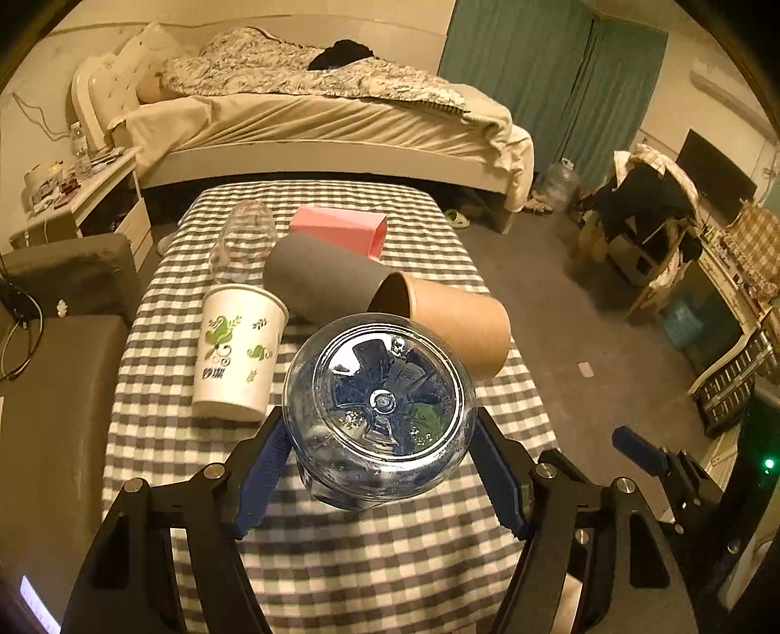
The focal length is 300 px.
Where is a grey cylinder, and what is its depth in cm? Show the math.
Position in the image: (323, 283)
Edge pixels: (306, 319), (338, 246)
Size in the image = √((338 - 306)² + (319 - 246)²) = 80 px
Physical size ≈ 6.5 cm
Distance from the camera = focal length · physical size / size in the image = 300 · 6.5 / 80 = 24.4 cm
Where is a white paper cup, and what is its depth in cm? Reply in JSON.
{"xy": [244, 320], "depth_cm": 18.6}
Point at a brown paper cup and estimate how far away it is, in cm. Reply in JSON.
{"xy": [472, 322], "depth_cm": 20.4}
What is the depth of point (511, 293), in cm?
122.5
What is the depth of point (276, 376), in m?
0.23
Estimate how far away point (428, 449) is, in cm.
9.8
